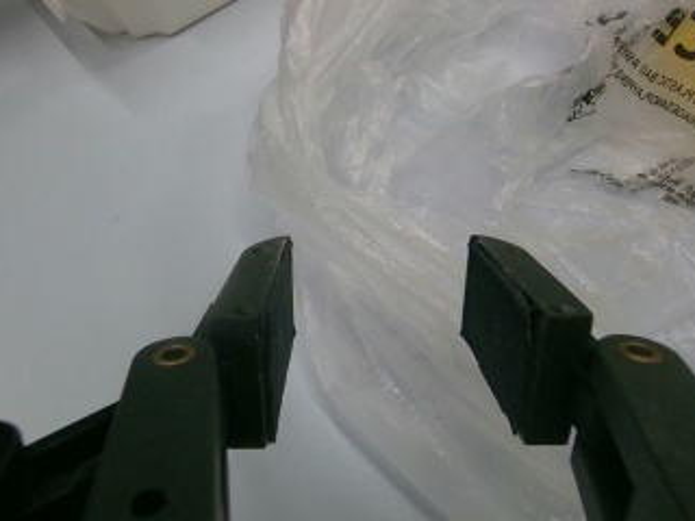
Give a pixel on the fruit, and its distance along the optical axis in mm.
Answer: I can't find the fruit in this picture.
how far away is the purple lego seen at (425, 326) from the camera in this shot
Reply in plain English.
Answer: I don't see any purple lego in this image.
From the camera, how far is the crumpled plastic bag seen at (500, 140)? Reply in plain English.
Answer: The camera is 193mm from the crumpled plastic bag seen at (500, 140).
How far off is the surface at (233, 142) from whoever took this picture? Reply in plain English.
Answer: Its depth is about 230mm.
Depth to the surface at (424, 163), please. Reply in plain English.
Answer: It's roughly 199mm from the lens.
